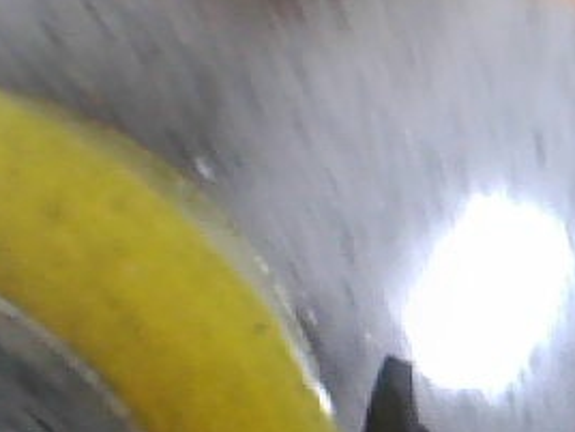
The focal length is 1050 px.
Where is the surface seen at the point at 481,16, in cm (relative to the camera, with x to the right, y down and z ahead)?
(3.2, -3.3, 17.4)

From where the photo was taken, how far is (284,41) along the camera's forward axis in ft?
0.575

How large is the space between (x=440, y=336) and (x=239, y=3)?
6.4cm

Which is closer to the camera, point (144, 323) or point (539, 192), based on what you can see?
point (144, 323)

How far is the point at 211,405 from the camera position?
87 millimetres

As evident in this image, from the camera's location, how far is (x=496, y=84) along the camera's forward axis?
0.174 m

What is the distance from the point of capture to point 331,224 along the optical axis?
175 millimetres

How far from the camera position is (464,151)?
0.572ft

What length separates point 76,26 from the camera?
0.578ft

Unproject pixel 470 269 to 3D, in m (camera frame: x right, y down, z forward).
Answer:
(0.030, 0.009, 0.174)

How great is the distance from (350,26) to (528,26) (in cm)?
2.9

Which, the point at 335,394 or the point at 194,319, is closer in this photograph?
the point at 194,319

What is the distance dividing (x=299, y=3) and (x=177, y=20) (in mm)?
20

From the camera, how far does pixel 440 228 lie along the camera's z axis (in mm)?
174

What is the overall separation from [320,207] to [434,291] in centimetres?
2.3

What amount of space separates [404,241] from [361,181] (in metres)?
0.012

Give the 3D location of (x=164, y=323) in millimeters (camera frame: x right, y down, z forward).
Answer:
(-10, 9, 87)

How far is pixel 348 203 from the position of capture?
17.5cm

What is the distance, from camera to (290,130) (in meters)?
0.175

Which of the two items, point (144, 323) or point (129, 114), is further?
point (129, 114)

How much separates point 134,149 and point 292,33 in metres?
0.033
